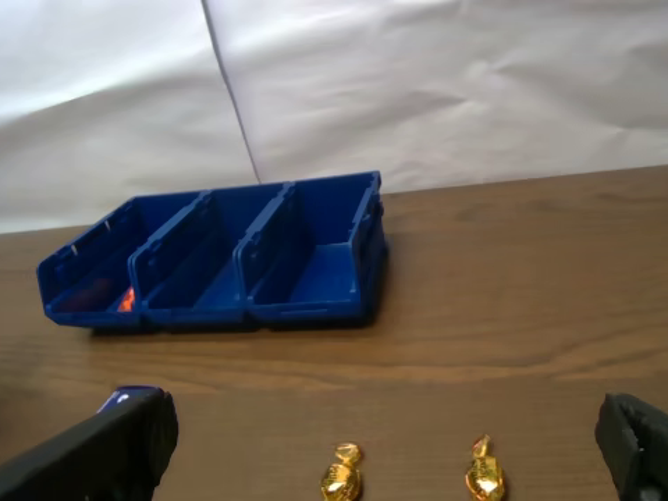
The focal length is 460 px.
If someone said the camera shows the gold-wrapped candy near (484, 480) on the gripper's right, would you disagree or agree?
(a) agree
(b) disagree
a
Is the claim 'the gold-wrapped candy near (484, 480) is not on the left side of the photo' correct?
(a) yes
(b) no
a
